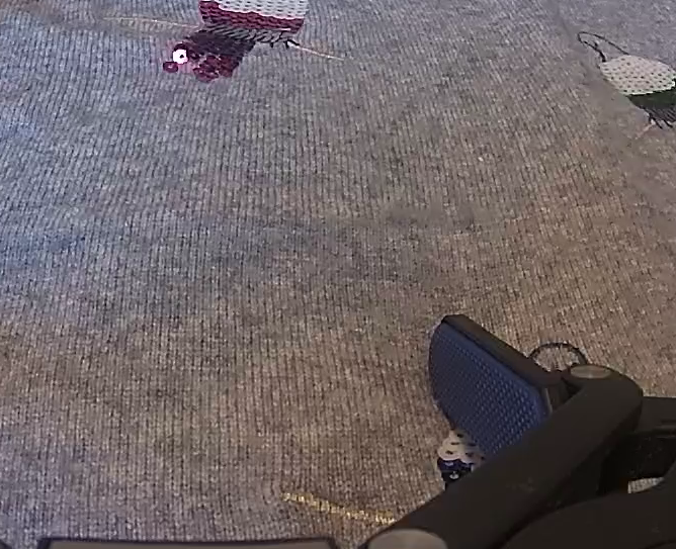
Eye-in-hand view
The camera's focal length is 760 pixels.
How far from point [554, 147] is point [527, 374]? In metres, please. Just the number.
0.115
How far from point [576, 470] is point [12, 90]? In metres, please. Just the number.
0.178
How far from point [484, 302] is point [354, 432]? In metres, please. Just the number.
0.045
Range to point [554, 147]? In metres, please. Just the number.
0.209
